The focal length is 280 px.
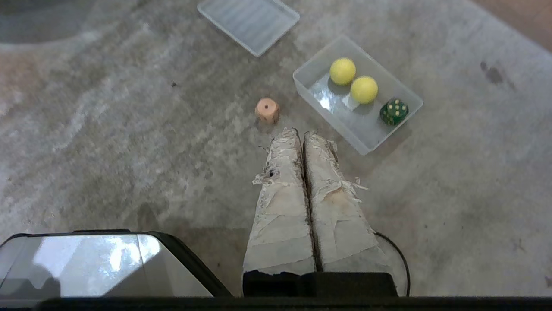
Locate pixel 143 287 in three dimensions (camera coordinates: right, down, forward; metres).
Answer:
(-0.192, 0.190, 0.402)

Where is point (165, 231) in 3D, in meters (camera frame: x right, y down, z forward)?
(-0.268, 0.180, 0.676)

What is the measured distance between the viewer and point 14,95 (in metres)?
0.823

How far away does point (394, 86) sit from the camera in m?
0.679

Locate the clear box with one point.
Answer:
(345,125)

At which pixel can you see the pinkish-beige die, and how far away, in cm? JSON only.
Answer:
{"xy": [267, 110], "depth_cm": 69.1}

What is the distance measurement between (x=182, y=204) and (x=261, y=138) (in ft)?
0.848

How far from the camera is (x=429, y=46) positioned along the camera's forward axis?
2.515ft

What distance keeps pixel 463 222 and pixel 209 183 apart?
615 millimetres

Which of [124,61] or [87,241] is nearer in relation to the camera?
[87,241]

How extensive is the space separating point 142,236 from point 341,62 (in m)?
0.592

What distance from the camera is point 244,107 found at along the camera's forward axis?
752 mm

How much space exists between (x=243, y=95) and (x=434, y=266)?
0.625 metres

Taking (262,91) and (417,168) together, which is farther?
(262,91)

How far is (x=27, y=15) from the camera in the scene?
2.985ft

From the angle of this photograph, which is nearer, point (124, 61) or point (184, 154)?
point (184, 154)

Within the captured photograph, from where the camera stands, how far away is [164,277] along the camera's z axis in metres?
0.406

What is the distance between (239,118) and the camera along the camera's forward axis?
74.4 centimetres

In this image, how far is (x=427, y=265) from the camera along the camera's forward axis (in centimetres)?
61.5
